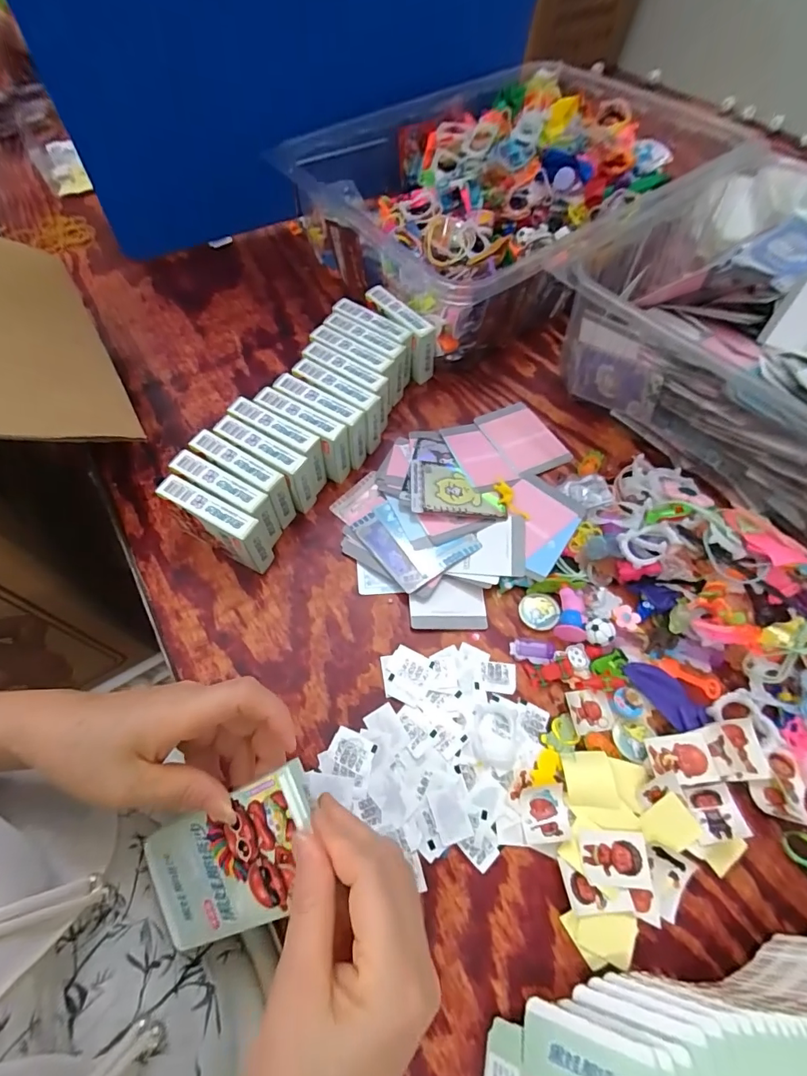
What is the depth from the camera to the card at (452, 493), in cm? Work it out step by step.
Edges: (410, 496), (504, 504)
Real span parallel to the image plane ≈ 8.8 cm
Span in pixels = sqrt((504 - 410)^2 + (504 - 496)^2) = 94 px
Focal length ≈ 460 px
Depth = focal length * real span / span in pixels = 460 * 8.8 / 94 = 43.1 cm
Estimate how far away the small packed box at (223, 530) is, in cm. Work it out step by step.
Edges: (168, 475), (272, 563)
Real span parallel to the image plane ≈ 11.7 cm
Span in pixels = sqrt((272 - 168)^2 + (563 - 475)^2) = 136 px
Depth = focal length * real span / span in pixels = 460 * 11.7 / 136 = 39.6 cm
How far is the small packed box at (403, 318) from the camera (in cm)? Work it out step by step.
Edges: (375, 286), (429, 379)
Real span parallel to the image plane ≈ 11.9 cm
Span in pixels = sqrt((429 - 375)^2 + (379 - 286)^2) = 108 px
Depth = focal length * real span / span in pixels = 460 * 11.9 / 108 = 50.7 cm
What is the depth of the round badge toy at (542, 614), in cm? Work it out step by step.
Edges: (517, 611), (561, 611)
Real span parallel to the image plane ≈ 3.6 cm
Span in pixels = 561 - 517 = 44 px
Depth = focal length * real span / span in pixels = 460 * 3.6 / 44 = 37.6 cm
